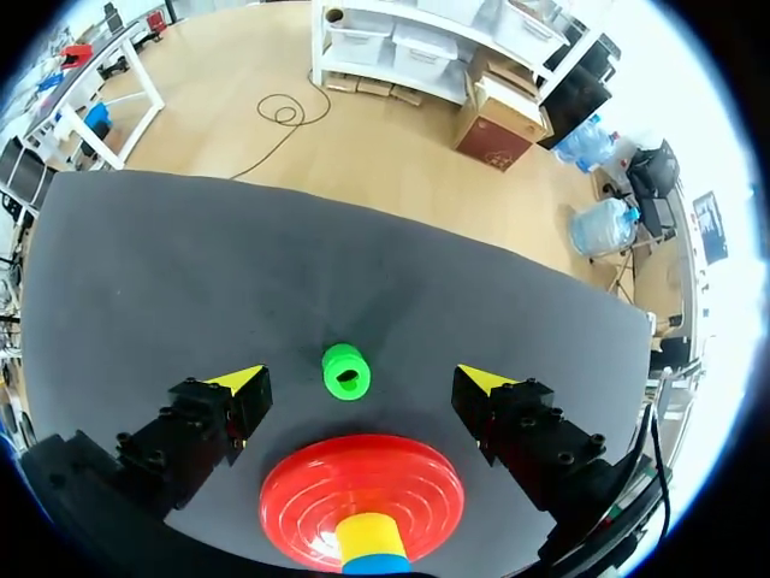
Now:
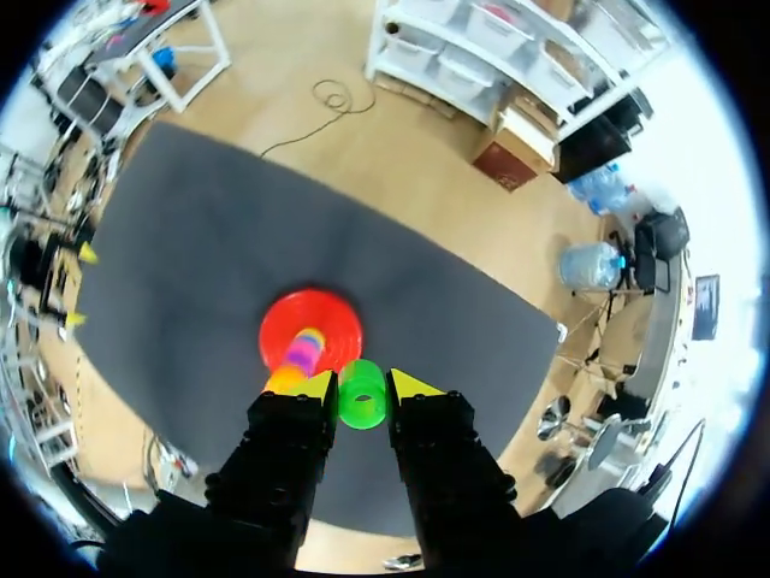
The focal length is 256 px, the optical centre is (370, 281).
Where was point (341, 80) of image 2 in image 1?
[286, 92]
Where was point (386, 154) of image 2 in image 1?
[359, 160]
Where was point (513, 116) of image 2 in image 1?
[491, 84]
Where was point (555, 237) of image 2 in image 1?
[559, 209]
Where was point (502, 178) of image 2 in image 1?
[493, 158]
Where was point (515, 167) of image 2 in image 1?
[506, 141]
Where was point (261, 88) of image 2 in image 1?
[200, 122]
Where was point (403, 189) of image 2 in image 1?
[390, 195]
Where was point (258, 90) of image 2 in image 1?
[197, 125]
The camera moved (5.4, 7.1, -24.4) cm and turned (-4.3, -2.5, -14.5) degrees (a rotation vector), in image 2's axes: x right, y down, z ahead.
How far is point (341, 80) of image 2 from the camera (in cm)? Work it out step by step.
Same point in image 1: (286, 92)
Lens distortion: too large to triangulate
Depth by eye: about 124.6 cm
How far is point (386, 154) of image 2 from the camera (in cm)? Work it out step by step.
Same point in image 1: (359, 160)
Lens distortion: too large to triangulate
Depth by eye: about 124.3 cm
